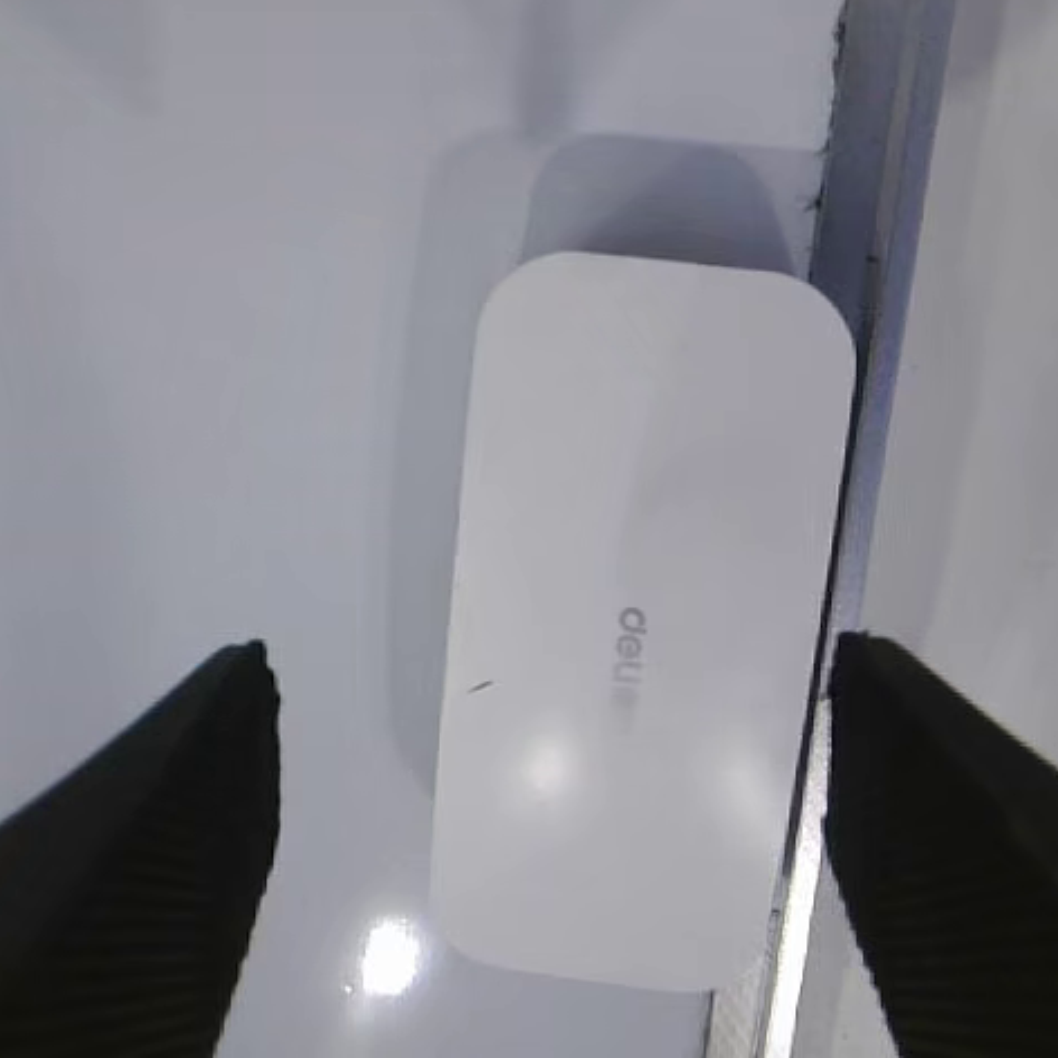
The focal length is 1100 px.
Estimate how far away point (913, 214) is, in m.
0.202
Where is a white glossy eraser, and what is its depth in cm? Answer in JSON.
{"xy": [655, 435], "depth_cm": 18.8}
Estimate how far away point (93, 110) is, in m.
0.211
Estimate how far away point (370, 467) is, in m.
0.222
